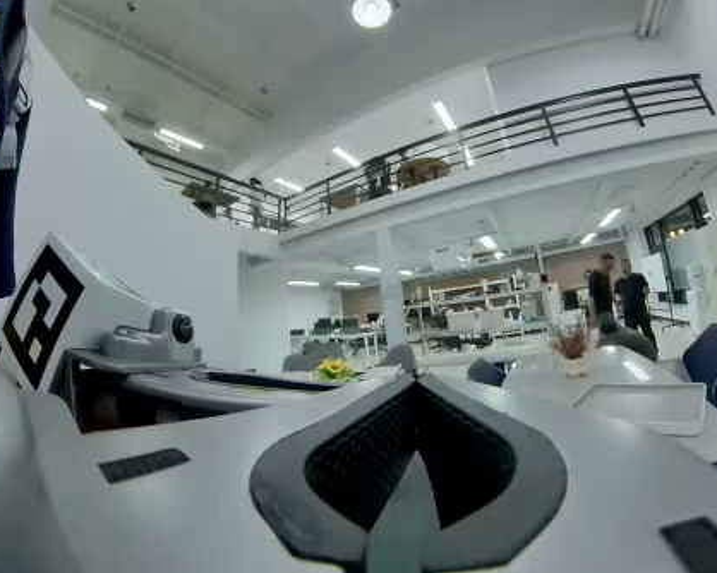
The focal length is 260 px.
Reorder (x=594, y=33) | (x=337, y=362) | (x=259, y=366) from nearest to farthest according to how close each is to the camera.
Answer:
(x=337, y=362), (x=594, y=33), (x=259, y=366)

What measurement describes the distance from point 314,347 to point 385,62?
4591 mm

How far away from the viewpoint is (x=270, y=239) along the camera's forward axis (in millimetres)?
5039

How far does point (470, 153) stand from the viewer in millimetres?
3206

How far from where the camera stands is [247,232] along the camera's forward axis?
4.763 meters

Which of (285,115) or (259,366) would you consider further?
(259,366)

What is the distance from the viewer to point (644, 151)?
5.215 ft

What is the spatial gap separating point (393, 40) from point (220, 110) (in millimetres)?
4248

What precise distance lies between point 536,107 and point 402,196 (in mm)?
2326

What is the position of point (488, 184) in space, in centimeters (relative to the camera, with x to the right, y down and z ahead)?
(159.0, -126.9, 279.1)

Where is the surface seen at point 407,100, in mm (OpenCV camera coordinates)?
(920, -4075, 4751)

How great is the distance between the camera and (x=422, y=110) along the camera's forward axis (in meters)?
4.947

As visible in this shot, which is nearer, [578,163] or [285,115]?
[578,163]

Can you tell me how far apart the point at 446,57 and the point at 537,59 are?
1.496 metres

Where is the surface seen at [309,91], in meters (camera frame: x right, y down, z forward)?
(-1.144, -3.787, 4.381)

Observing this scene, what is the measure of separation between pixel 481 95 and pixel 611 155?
3.581 meters

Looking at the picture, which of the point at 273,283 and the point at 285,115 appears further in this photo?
the point at 273,283

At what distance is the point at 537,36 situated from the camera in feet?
7.183

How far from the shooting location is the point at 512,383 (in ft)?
3.319

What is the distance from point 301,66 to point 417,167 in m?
3.072

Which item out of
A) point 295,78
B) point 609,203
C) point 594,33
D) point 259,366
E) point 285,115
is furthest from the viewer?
point 259,366

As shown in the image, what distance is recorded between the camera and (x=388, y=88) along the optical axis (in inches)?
147.91

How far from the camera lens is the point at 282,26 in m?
3.202
